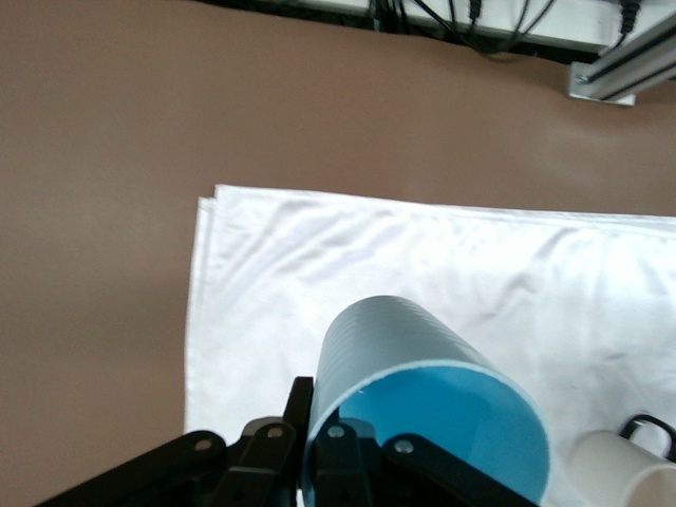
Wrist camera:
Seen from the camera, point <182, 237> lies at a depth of 433 millimeters.
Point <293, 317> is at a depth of 445 millimeters.
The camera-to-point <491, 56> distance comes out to 467 millimeters.
